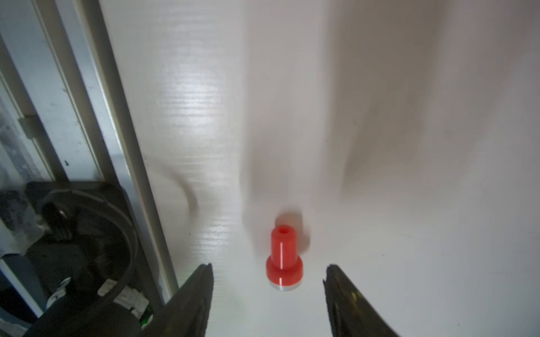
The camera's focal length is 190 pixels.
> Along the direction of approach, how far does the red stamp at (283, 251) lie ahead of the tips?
Roughly 2.4 cm ahead of the tips.
